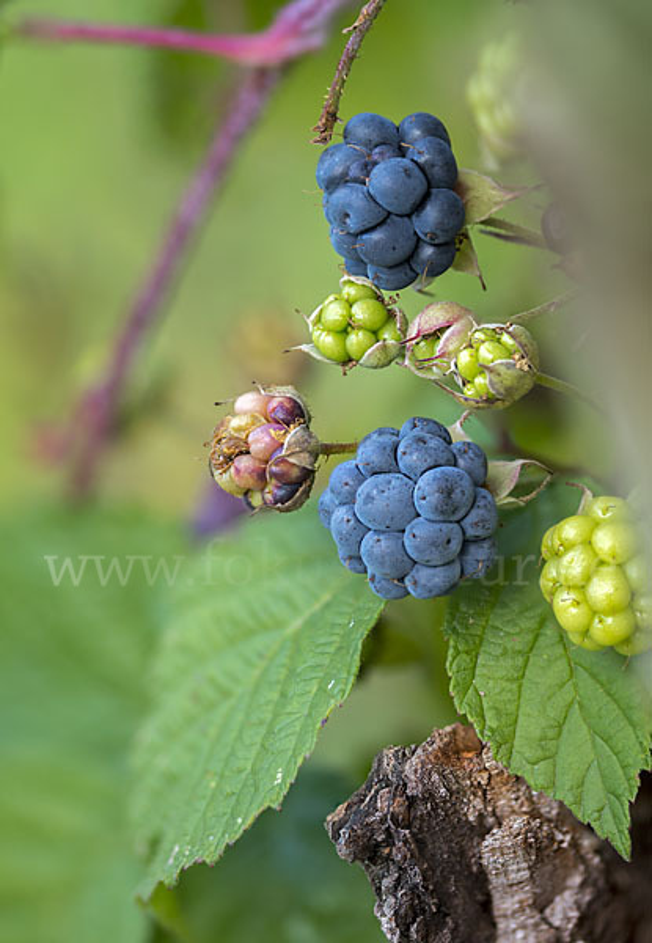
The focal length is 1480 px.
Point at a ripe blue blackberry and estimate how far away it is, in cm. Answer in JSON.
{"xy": [412, 511], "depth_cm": 11.9}
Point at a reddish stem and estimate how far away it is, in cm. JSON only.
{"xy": [164, 275], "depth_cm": 20.6}
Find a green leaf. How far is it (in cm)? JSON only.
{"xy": [244, 686], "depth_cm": 14.7}
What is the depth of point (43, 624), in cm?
21.9
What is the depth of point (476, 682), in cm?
12.6
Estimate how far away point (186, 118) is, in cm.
25.6
